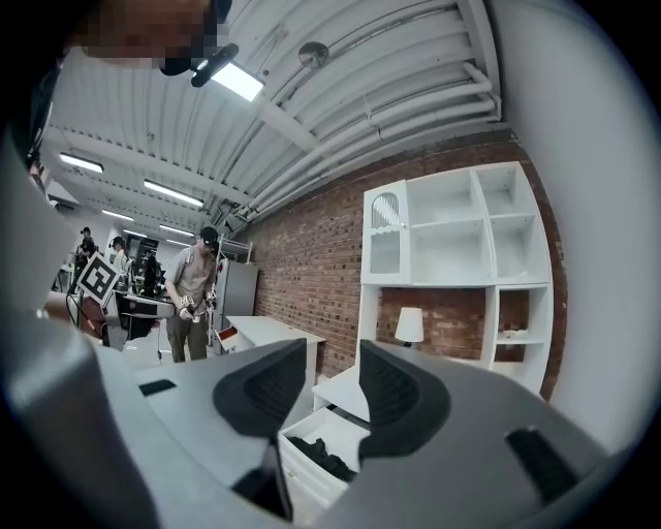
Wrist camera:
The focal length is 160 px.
the spot at [271, 164] depth estimate = 2.04 meters
depth of the spot at [323, 395] = 0.55 meters
the spot at [289, 205] depth (from camera) = 2.42 meters
distance camera to the spot at [273, 170] = 2.18 meters
